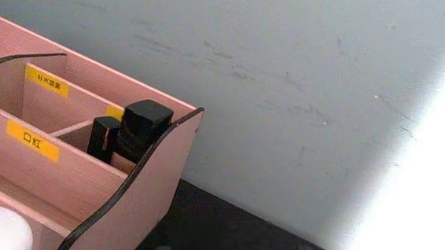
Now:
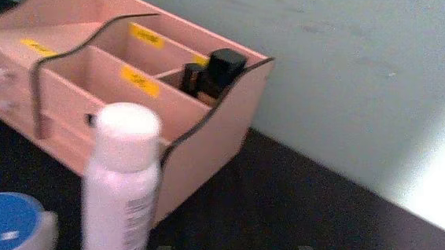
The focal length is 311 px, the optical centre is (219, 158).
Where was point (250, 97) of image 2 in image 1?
[178, 154]
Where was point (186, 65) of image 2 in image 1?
[97, 120]
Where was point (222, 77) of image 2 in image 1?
[143, 136]
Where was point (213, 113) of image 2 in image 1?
[131, 183]
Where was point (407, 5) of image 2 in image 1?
[334, 57]
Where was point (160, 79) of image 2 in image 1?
[62, 137]
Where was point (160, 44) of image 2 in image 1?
[65, 91]
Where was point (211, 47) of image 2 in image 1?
[130, 97]
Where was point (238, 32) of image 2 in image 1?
[162, 76]
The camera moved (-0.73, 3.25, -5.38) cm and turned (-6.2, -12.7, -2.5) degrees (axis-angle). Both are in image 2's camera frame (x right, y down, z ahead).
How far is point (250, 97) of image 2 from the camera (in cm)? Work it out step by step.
In image 1: (178, 154)
Lens distortion: small
Corrected for the turn = (178, 154) rotated by (6.2, 12.7, 2.5) degrees = (248, 120)
Disparity in y = 120 − 97 = 23 px
Pixels from centre = 120 − 158 = -38 px
Depth = (focal length × move down − pixels from centre × move ahead) / disparity = (311 × 3.25 − (-38) × (-5.38)) / 23 = (1010.75 − 204.44) / 23 = 806.31 / 23 = 35.1 cm
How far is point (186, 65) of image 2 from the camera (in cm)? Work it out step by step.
In image 1: (97, 120)
Lens distortion: small
Corrected for the turn = (97, 120) rotated by (6.2, 12.7, 2.5) degrees = (172, 85)
Disparity in y = 85 − 65 = 20 px
Pixels from centre = 85 − 158 = -73 px
Depth = (focal length × move down − pixels from centre × move ahead) / disparity = (311 × 3.25 − (-73) × (-5.38)) / 20 = (1010.75 − 392.74) / 20 = 618.01 / 20 = 30.9 cm
